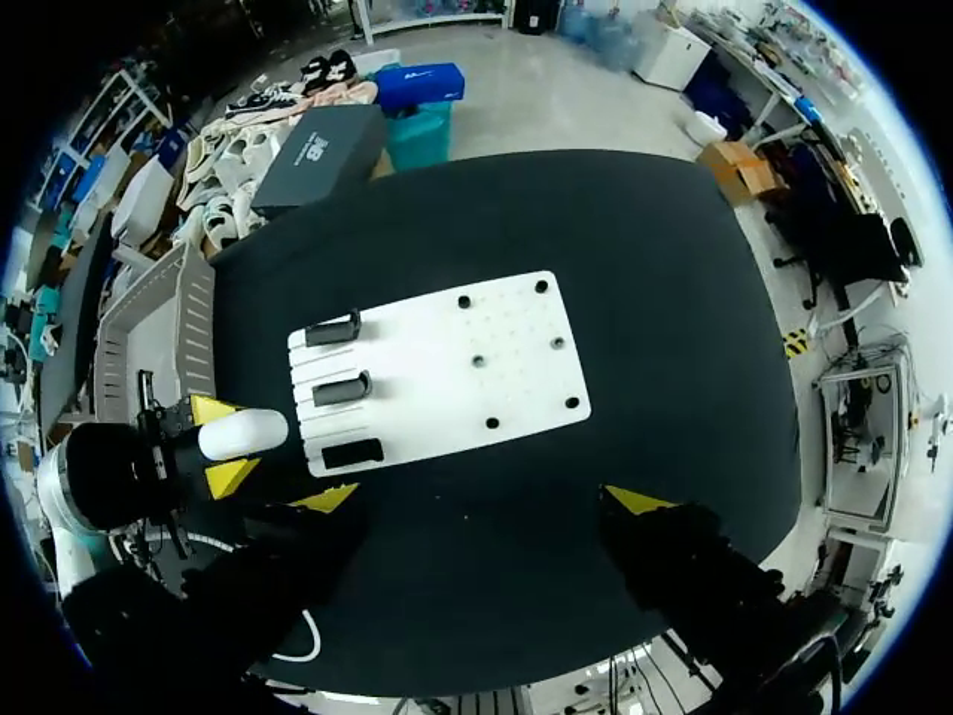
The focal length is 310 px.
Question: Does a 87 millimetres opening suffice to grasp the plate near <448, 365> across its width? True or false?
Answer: false

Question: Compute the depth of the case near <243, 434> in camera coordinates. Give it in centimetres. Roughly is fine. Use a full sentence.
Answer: The case near <243, 434> is at a depth of 12 centimetres.

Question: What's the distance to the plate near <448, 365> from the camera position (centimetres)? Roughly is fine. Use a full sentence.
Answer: Relative to the camera, the plate near <448, 365> sits at a depth of 30 centimetres.

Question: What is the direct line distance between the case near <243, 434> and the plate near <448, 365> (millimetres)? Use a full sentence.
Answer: The distance from the case near <243, 434> to the plate near <448, 365> is 204 millimetres.

